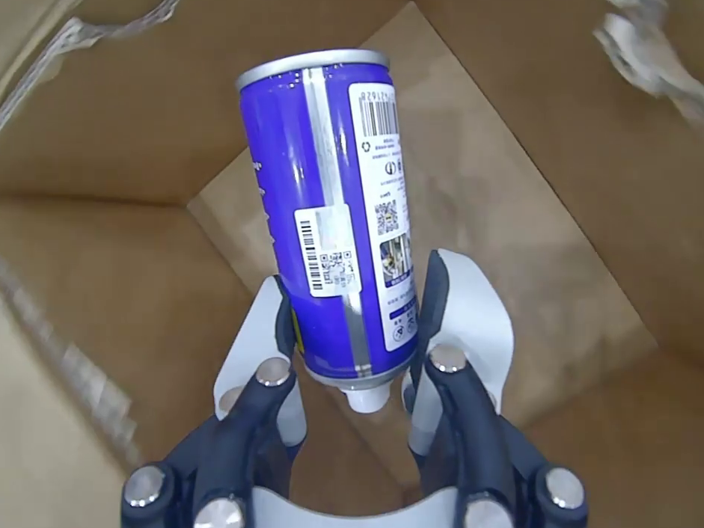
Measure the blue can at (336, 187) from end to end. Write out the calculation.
Physical size ≈ 10.5 cm
Edge pixels: (307, 53), (383, 404)
Apparent size = √((383 − 307)² + (404 − 53)²) = 359 px
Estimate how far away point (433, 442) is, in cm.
8.6
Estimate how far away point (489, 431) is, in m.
0.075
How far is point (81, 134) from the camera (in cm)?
16.2
